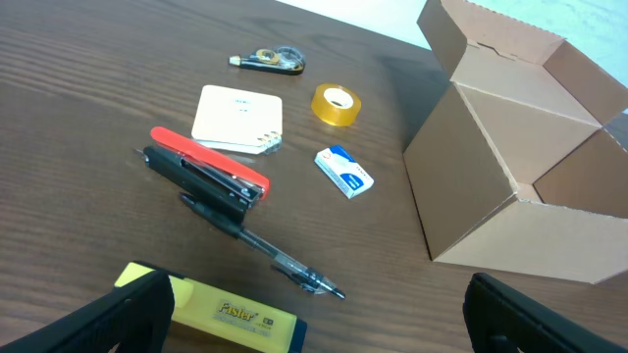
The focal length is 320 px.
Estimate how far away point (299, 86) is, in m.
0.392
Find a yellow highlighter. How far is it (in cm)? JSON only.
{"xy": [251, 324], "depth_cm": 19.1}
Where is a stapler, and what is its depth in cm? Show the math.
Position in the image: (226, 184)
Edges: (152, 138), (255, 202)
Size in the image = sqrt((255 - 152)^2 + (202 - 138)^2) = 121 px
Actual size: about 9.6 cm
Depth = focal length * actual size / size in the image = 320 * 9.6 / 121 = 25.4 cm
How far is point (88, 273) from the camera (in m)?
0.193
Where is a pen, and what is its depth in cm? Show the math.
Position in the image: (310, 279)
Edges: (180, 193), (327, 291)
Size in the image = sqrt((327 - 180)^2 + (291 - 193)^2) = 177 px
Actual size: about 13.2 cm
Depth = focal length * actual size / size in the image = 320 * 13.2 / 177 = 23.9 cm
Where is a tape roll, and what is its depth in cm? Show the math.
Position in the image: (337, 104)
Edges: (315, 95), (357, 116)
Size in the image = sqrt((357 - 315)^2 + (116 - 95)^2) = 47 px
Actual size: about 5.2 cm
Depth = focal length * actual size / size in the image = 320 * 5.2 / 47 = 35.4 cm
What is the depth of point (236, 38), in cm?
42.0
